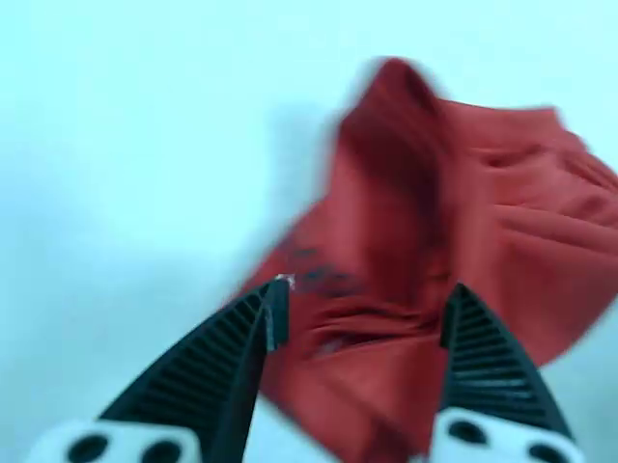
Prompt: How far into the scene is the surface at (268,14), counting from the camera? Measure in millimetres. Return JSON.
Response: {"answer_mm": 165}

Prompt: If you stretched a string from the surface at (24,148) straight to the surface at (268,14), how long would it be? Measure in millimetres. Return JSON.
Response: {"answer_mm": 115}

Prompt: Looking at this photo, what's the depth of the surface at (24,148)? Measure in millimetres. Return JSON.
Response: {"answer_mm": 184}

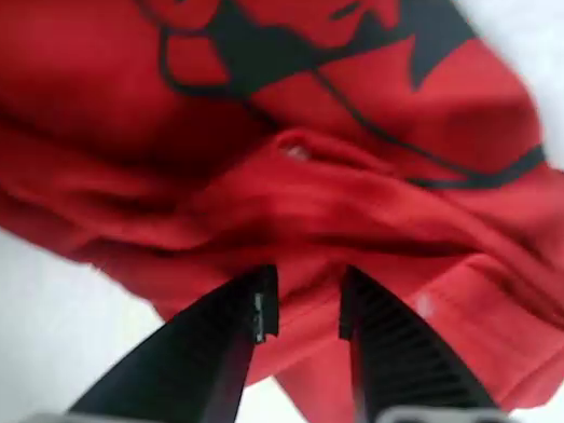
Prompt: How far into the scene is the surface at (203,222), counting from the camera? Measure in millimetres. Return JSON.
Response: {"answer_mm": 139}

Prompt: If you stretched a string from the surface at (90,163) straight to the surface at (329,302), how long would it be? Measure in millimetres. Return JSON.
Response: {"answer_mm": 78}

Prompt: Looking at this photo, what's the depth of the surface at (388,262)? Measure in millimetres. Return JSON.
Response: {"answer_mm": 145}

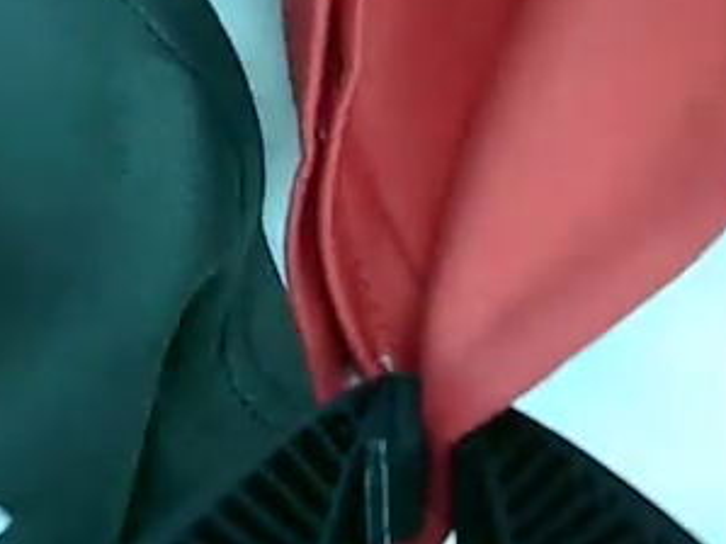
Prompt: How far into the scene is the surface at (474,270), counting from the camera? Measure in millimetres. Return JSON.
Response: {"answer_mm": 132}

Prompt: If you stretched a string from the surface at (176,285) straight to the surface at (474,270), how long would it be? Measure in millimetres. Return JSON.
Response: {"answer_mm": 40}

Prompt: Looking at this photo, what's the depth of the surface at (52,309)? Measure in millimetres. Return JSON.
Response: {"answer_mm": 142}

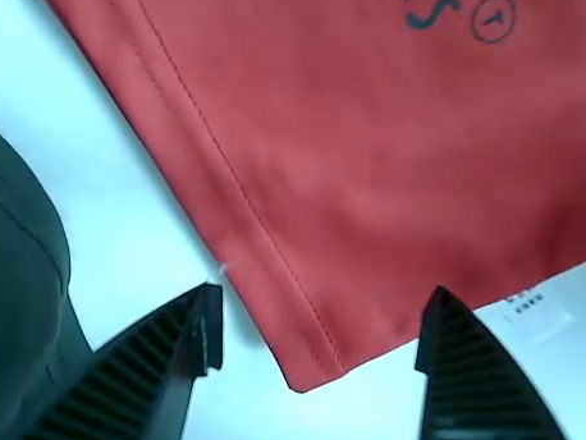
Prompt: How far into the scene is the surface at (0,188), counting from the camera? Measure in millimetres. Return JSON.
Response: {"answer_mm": 137}

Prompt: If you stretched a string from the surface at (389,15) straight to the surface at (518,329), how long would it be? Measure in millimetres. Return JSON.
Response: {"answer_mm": 109}

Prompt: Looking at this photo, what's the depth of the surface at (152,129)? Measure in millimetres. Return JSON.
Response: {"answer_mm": 150}

